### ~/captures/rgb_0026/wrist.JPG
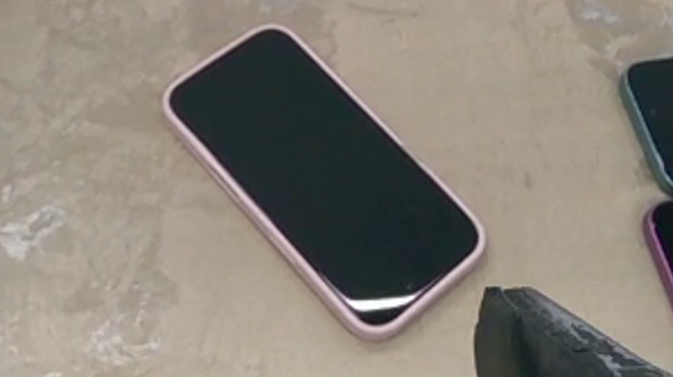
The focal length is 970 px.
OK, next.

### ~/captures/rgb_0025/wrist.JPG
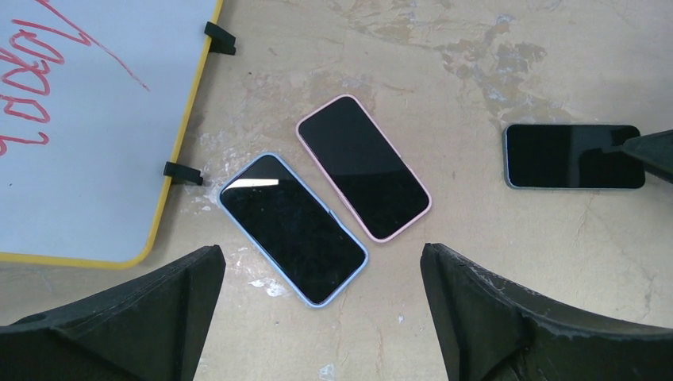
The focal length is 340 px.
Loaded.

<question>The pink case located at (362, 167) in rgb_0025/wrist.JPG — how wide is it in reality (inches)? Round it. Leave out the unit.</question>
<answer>3</answer>
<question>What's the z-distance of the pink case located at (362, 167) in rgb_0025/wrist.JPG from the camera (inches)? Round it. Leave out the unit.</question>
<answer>13</answer>
